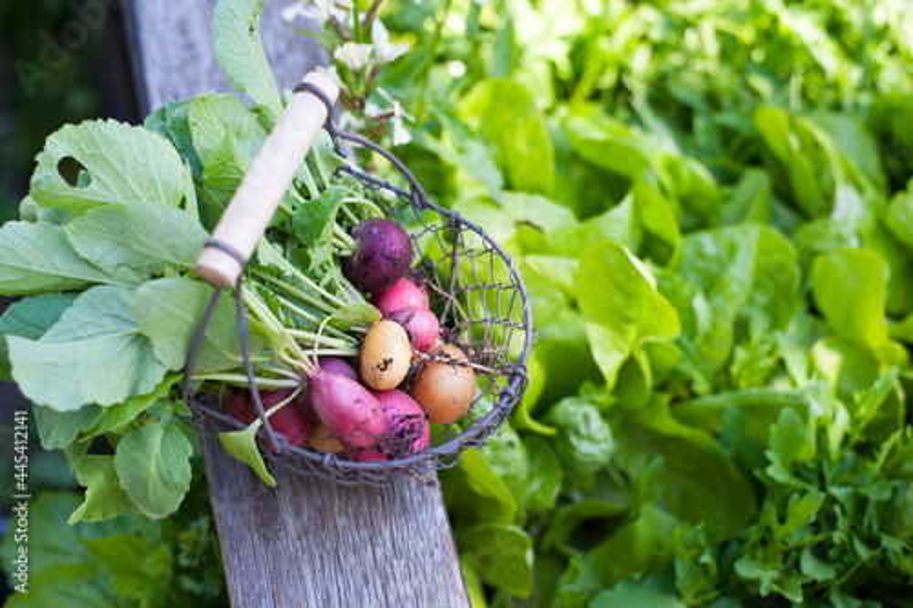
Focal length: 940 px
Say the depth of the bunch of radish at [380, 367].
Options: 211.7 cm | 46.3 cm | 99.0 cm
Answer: 46.3 cm
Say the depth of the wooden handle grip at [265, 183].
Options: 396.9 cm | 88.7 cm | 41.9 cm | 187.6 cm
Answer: 41.9 cm
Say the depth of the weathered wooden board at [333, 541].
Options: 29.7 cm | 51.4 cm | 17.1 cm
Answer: 51.4 cm
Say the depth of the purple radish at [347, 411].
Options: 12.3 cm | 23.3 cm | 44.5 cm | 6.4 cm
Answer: 44.5 cm
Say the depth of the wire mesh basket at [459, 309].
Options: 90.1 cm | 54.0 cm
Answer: 54.0 cm
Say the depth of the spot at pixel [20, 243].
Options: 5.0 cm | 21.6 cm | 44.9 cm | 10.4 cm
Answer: 44.9 cm
